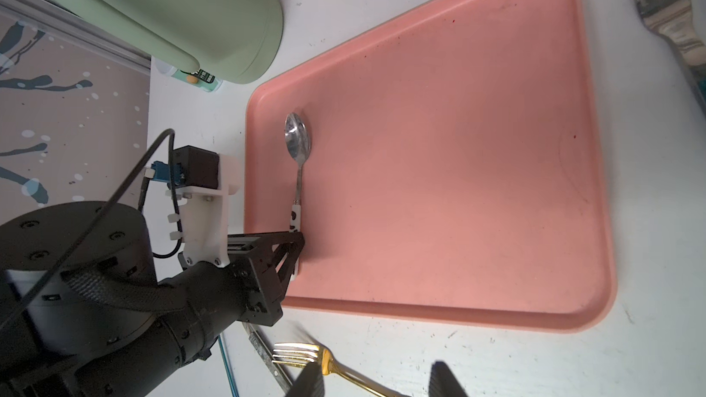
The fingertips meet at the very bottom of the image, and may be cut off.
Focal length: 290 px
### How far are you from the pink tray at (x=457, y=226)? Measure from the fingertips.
7.0 in

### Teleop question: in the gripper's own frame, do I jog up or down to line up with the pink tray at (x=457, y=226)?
down

